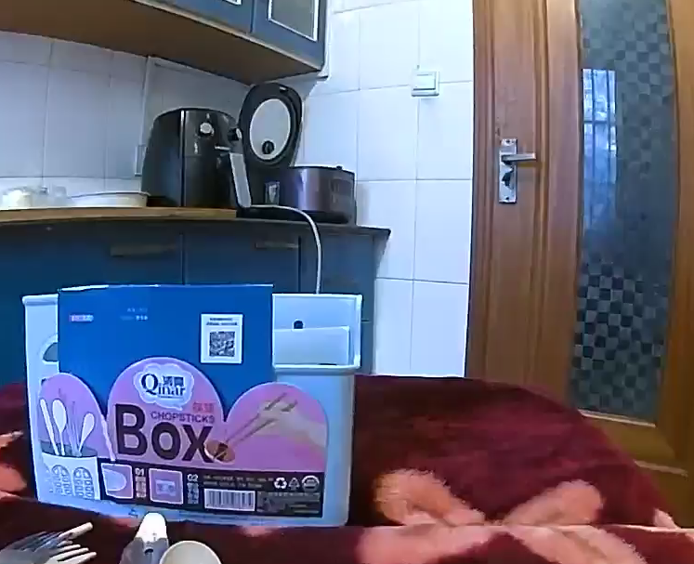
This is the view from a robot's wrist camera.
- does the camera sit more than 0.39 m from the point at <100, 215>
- Yes
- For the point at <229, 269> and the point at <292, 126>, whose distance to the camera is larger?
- The point at <292, 126>
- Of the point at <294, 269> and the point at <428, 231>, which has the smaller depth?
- The point at <294, 269>
